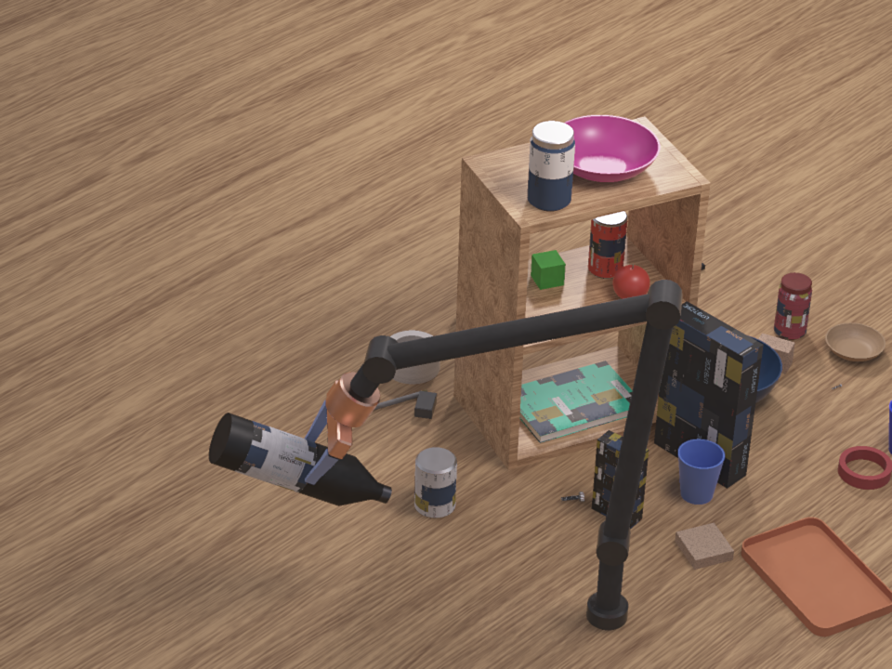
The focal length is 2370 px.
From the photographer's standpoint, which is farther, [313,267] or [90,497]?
[313,267]

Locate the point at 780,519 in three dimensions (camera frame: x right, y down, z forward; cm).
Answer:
(60.0, 33.3, 426.2)

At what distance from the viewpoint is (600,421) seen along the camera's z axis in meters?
4.44

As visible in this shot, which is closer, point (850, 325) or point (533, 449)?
point (533, 449)

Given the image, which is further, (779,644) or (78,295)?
(78,295)

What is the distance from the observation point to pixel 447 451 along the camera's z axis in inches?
166.22

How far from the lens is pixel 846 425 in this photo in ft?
14.72

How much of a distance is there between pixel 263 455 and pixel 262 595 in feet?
1.06

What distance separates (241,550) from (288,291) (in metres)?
0.79

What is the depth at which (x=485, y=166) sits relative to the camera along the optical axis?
4.19 m

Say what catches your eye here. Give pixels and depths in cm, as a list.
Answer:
- box (709, 389): 425.0 cm
- jar (793, 306): 464.6 cm

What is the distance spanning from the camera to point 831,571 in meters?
4.15

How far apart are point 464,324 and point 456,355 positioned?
0.66 metres

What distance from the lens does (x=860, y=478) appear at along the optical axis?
4325 mm

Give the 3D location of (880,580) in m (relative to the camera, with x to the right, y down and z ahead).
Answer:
(0.752, 0.426, 4.109)

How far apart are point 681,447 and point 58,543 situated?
112.2cm

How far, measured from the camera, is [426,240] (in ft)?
16.25

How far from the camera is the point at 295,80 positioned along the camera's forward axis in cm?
546.4
